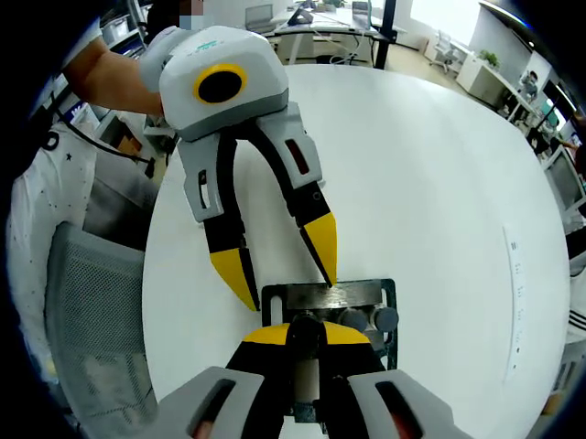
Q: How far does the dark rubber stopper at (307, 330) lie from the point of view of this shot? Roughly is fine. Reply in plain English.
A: The dark rubber stopper at (307, 330) lies at roughly 12 cm from the camera.
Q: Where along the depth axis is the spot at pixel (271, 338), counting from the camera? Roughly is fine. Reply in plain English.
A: Relative to the camera, the spot at pixel (271, 338) sits at a depth of 8 cm.
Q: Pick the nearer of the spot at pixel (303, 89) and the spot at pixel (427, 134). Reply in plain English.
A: Of the two, the spot at pixel (303, 89) and the spot at pixel (427, 134), the one nearest the camera is the spot at pixel (427, 134).
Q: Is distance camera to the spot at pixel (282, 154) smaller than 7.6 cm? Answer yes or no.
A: No.
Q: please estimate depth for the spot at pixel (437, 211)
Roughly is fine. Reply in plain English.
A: The range from the camera to the spot at pixel (437, 211) is 21 cm.
